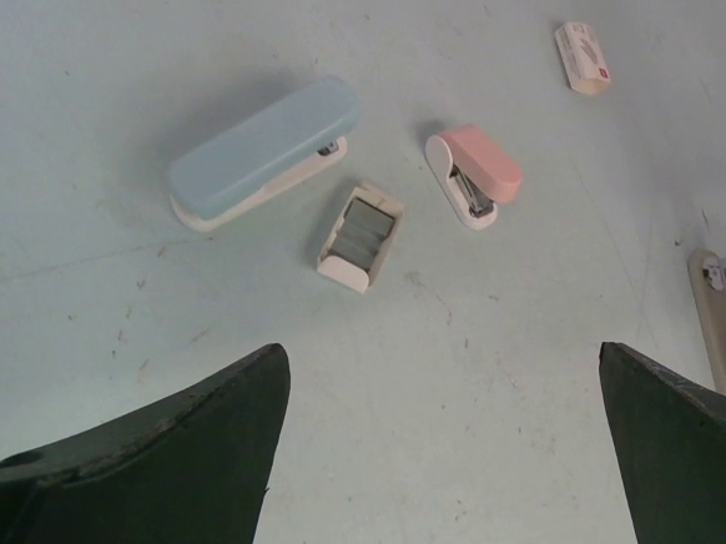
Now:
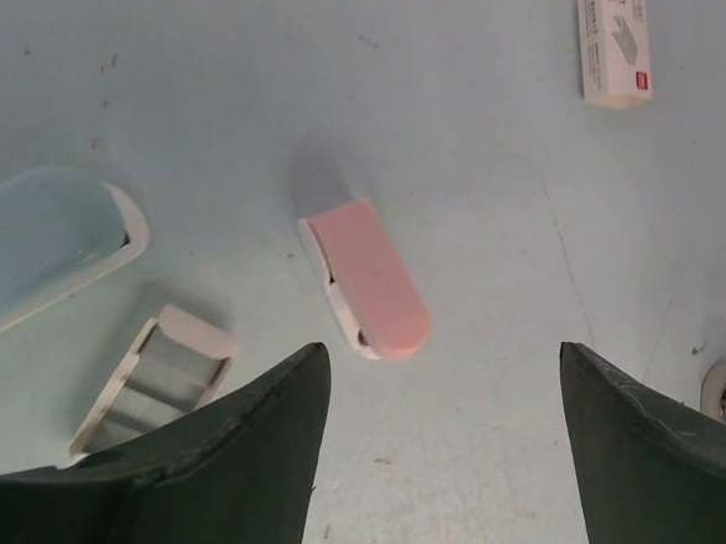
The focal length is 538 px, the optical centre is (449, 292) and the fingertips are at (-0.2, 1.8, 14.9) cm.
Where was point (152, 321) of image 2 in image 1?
[353, 195]
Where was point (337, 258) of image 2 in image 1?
[462, 145]
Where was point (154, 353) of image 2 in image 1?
[352, 217]
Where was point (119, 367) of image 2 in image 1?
[335, 225]
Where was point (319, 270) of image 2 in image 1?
[443, 168]
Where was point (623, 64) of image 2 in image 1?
[590, 63]
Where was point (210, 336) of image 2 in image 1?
[388, 200]
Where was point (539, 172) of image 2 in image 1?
[553, 129]
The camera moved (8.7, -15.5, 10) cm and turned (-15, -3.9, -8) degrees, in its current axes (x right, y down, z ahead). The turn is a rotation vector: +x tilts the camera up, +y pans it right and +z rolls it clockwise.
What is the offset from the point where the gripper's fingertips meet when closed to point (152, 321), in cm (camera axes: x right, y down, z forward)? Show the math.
Match in image 1: (353, 195)
Lens distortion: small
Without the rotation = (353, 195) rotated by (15, 3.9, 8) degrees = (409, 29)
Disparity in y = 29 - 321 = -292 px
Pixels from centre = 29 - 292 = -263 px
Depth = (focal length * move down - pixels from centre * move ahead) / disparity = (538 * (-15.5) - (-263) * 10) / (-292) = (-8339 - (-2630)) / (-292) = -5709 / (-292) = 19.6 cm
Right of the camera = (x - centre x) * depth / focal length = (152 - 449) * 19.6 / 538 = -10.8 cm
Down from the camera = (y - centre y) * depth / focal length = (321 - 292) * 19.6 / 538 = 1.1 cm
From the fingertips = (right, down, depth) - fingertips = (-10.8, 1.1, 19.6) - (-0.2, 1.8, 14.9) = (-10.6, -0.7, 4.7) cm
Would closing now pinch that exact spot? no
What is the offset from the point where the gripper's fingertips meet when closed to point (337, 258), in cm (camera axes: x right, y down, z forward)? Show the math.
Match in image 1: (462, 145)
Lens distortion: small
Without the rotation = (462, 145) rotated by (15, 3.9, 8) degrees = (536, -17)
Disparity in y = -17 - 258 = -275 px
Pixels from centre = -17 - 292 = -309 px
Depth = (focal length * move down - pixels from centre * move ahead) / disparity = (538 * (-15.5) - (-309) * 10) / (-275) = (-8339 - (-3090)) / (-275) = -5249 / (-275) = 19.1 cm
Right of the camera = (x - centre x) * depth / focal length = (337 - 449) * 19.1 / 538 = -4.0 cm
Down from the camera = (y - centre y) * depth / focal length = (258 - 292) * 19.1 / 538 = -1.2 cm
From the fingertips = (right, down, depth) - fingertips = (-4.0, -1.2, 19.1) - (-0.2, 1.8, 14.9) = (-3.8, -3.0, 4.2) cm
Would closing now pinch that exact spot? no
